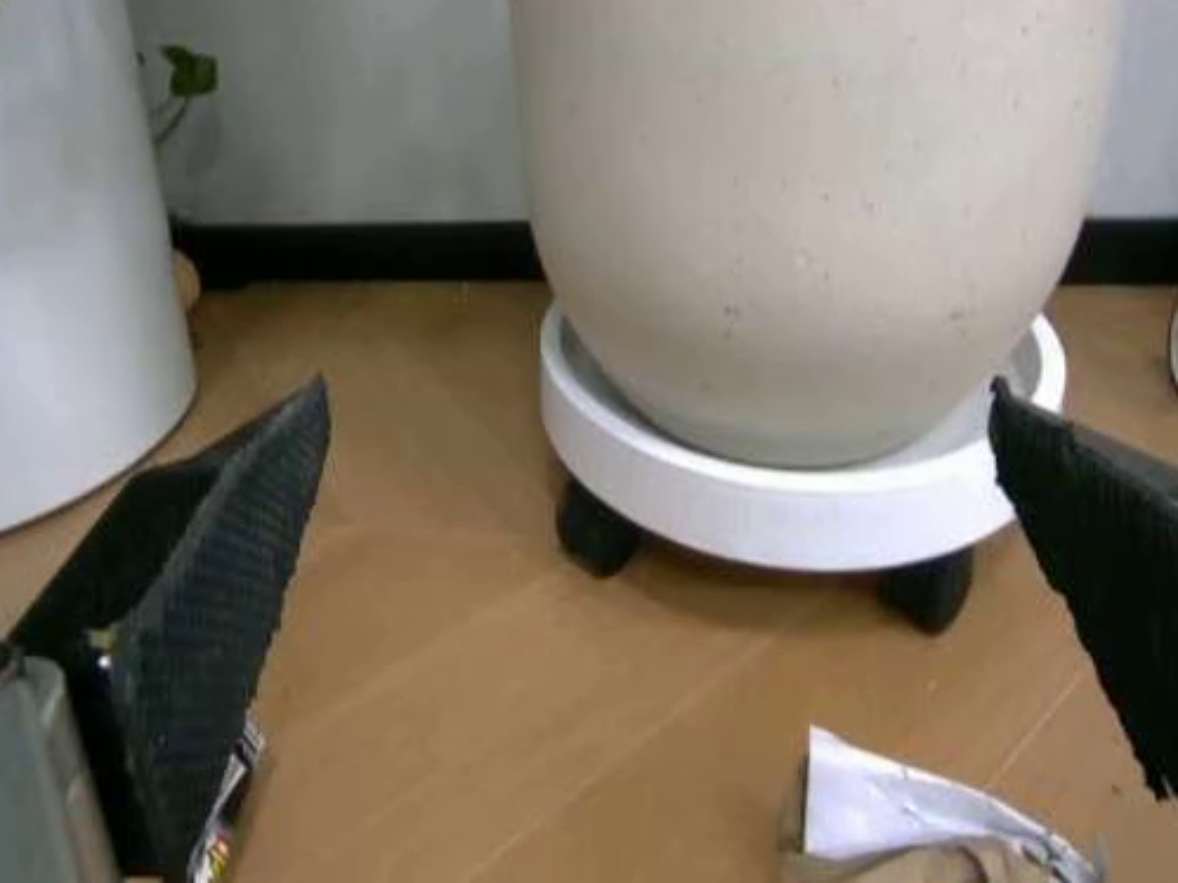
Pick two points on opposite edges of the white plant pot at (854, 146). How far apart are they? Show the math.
Physical size ≈ 33.2 cm
Edges: (525, 146), (1096, 146)
Size in the image = 1096 − 525 = 571 px
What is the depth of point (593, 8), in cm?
43.5
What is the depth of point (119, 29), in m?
0.676
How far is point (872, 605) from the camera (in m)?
0.535
